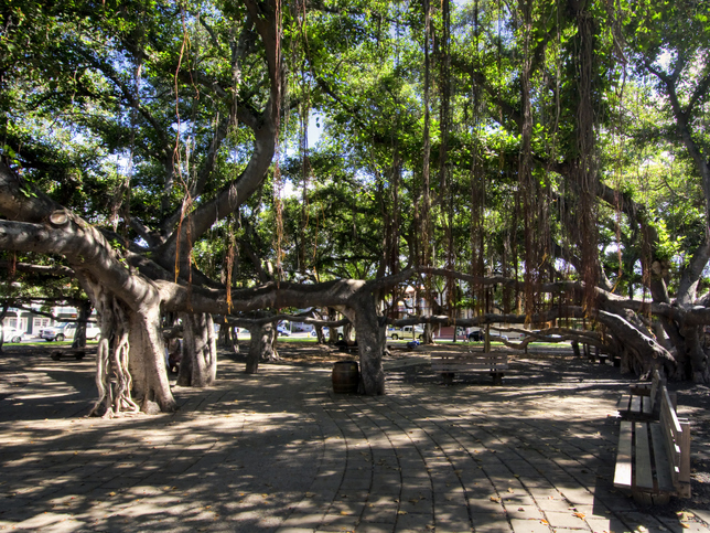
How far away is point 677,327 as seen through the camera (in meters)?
12.9

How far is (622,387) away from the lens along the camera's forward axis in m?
11.5

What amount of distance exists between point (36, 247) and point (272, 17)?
4386mm

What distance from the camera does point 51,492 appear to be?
13.5 ft

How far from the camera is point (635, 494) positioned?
389 cm

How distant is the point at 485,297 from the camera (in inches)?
266

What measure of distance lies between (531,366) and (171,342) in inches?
502

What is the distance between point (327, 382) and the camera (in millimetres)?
12701

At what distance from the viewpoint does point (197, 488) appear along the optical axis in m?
4.27

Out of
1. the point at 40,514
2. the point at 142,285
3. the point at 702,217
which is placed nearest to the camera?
the point at 40,514

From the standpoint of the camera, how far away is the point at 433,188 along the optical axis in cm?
995

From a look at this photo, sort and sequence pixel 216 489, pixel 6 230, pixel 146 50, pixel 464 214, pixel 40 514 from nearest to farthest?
1. pixel 40 514
2. pixel 216 489
3. pixel 6 230
4. pixel 146 50
5. pixel 464 214

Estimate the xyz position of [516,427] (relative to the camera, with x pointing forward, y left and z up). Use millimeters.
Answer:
(6901, -2285, -2282)

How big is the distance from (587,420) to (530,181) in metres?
4.38

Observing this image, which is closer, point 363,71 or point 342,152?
point 363,71

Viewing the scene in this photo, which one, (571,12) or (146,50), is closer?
(571,12)

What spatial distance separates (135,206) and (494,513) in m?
14.3

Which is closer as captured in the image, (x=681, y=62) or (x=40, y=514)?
(x=40, y=514)

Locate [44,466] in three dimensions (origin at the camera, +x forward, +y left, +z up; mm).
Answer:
(4898, 3234, -2079)

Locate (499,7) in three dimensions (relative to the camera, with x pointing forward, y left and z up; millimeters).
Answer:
(4424, -1316, 2358)

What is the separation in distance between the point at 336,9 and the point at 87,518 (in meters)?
9.87

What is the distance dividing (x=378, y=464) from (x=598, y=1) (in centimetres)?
576

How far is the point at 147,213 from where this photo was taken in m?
15.7
